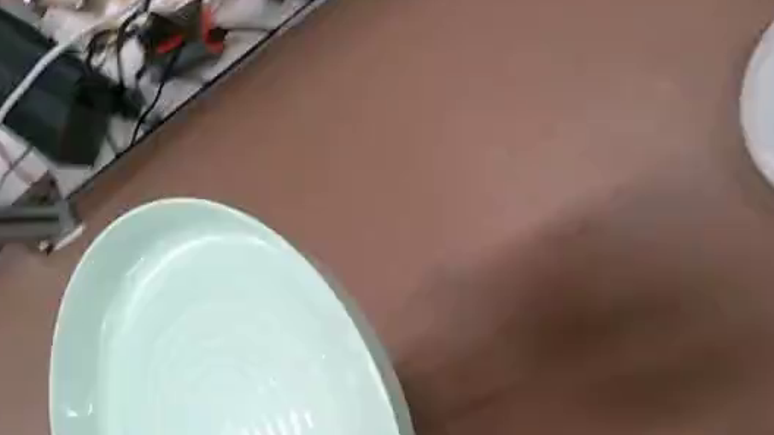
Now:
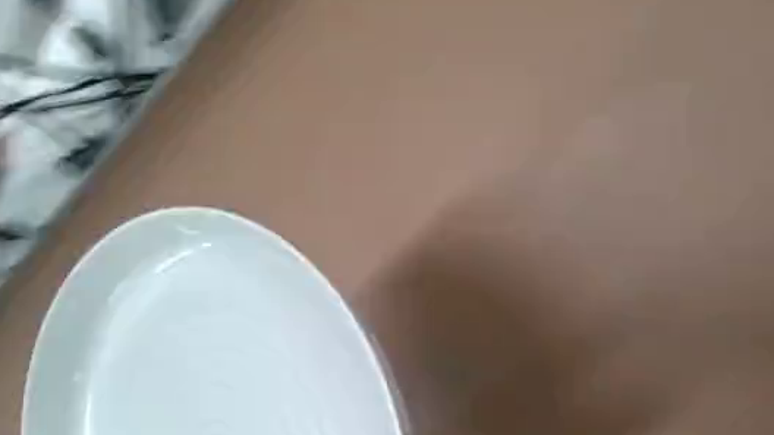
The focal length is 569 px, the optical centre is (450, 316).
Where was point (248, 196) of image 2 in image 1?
[543, 4]
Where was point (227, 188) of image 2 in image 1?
out of view
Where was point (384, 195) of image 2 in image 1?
[676, 28]
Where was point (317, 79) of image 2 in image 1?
out of view
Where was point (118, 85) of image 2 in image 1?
out of view
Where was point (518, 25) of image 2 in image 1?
out of view
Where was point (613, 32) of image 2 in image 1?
out of view
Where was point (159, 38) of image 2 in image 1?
out of view
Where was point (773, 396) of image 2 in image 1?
out of view
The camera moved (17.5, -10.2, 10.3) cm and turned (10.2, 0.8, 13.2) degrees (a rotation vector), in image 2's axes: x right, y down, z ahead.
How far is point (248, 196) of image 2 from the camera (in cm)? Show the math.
Match in image 1: (543, 4)
Lens distortion: small
Corrected for the turn = (543, 4) rotated by (-10.2, -0.8, -13.2) degrees = (471, 114)
Disparity in x = 471 - 248 = 223 px
Pixels from centre = 471 - 450 = 21 px
Depth = (focal length * move right - pixels from centre * move ahead) / disparity = (569 * 17.5 - 21 * 10.3) / 223 = (9957.5 - 216.3) / 223 = 9741.2 / 223 = 43.7 cm
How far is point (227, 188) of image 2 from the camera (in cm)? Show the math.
Match in image 1: out of view, so can't triangulate
Depth by eye: about 43.8 cm
